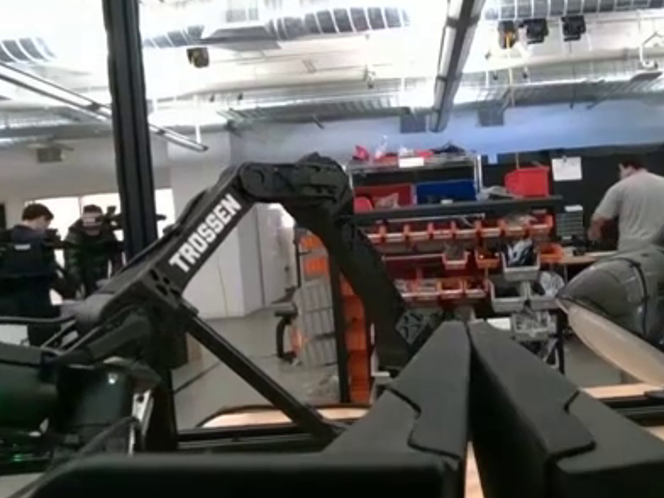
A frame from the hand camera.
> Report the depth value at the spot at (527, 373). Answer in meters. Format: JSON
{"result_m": 0.07}
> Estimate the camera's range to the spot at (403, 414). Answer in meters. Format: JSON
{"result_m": 0.07}
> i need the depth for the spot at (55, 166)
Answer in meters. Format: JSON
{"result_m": 5.04}
